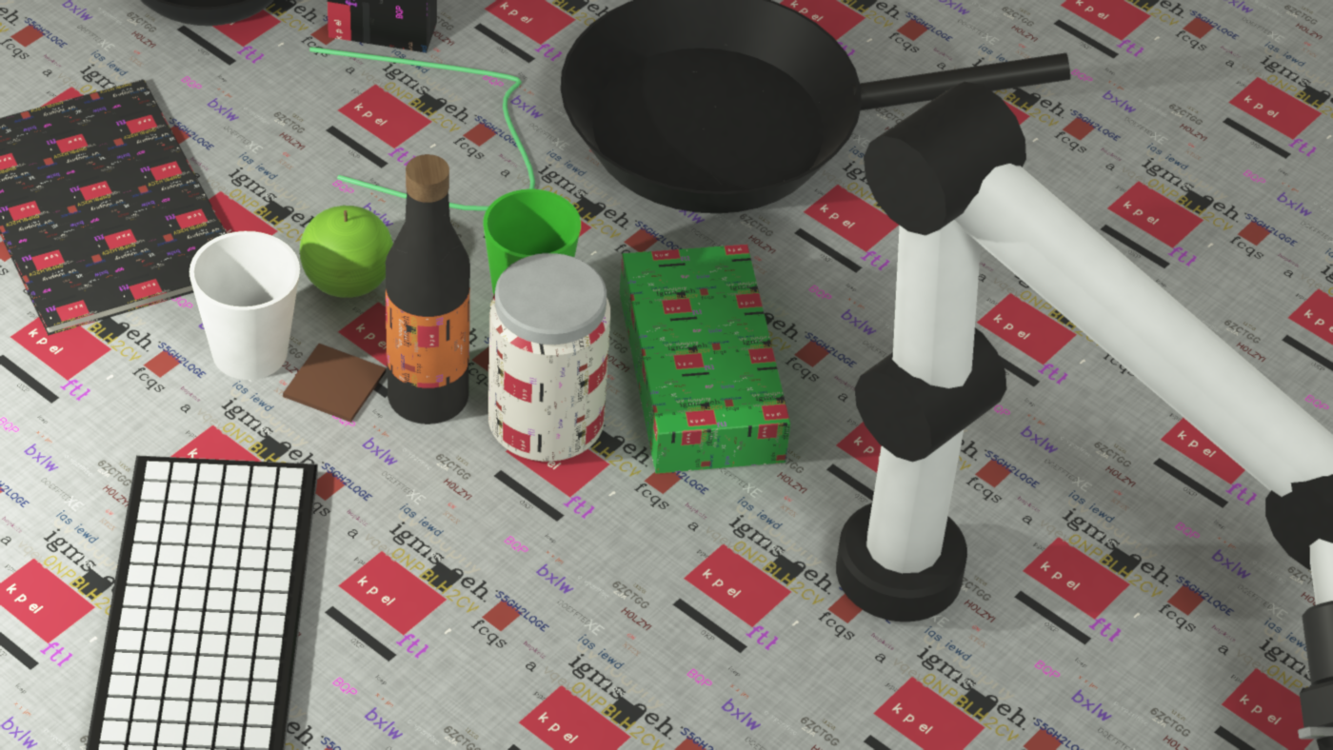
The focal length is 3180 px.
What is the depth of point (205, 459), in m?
2.28
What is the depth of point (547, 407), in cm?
226.5
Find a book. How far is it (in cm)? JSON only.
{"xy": [100, 207], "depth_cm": 245.2}
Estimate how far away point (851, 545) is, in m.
2.23
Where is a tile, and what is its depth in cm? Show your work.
Pixel: (334, 383)
Opposite edges: (300, 369), (368, 395)
Apparent size = sqrt((368 - 300)**2 + (395 - 369)**2) = 73 px
Actual size ~ 5.6 cm
Depth = focal length * actual size / apparent size = 3180 * 5.6 / 73 = 243.9 cm
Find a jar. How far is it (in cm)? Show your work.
Pixel: (548, 357)
Opposite edges: (547, 460), (551, 253)
Apparent size = sqrt((551 - 547)**2 + (460 - 253)**2) = 207 px
Actual size ~ 15.4 cm
Depth = focal length * actual size / apparent size = 3180 * 15.4 / 207 = 236.6 cm
